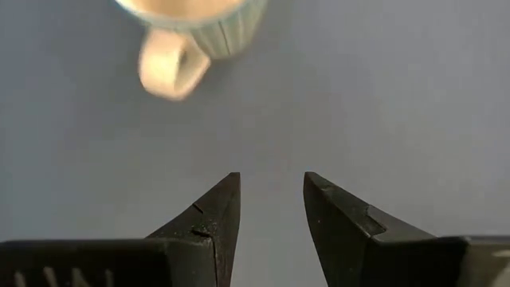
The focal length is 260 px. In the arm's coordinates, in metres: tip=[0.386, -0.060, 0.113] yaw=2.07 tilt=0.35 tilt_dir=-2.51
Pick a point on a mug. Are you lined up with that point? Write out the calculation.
Mug: pixel (191, 23)
Going straight down, the gripper lands at: (274, 164)
Offset right in the image ≈ -0.040 m
Offset up in the image ≈ 0.072 m
Image right, in the arm's axes = (cos(yaw), sin(yaw)) = (cos(2.07), sin(2.07)) = (-0.479, 0.878)
Image up, in the arm's axes = (-sin(yaw), cos(yaw)) = (-0.878, -0.479)
Move = offset right · image right + offset up · image up = -0.040 · (-0.479, 0.878) + 0.072 · (-0.878, -0.479) = (-0.044, -0.070) m
New position = tip + move = (0.386, -0.060) + (-0.044, -0.070) = (0.342, -0.130) m
Length of the move = √((-0.044)² + (-0.070)²) = 0.083 m
Lined up (within 0.02 m)? 0.083 ≥ 0.02, so no
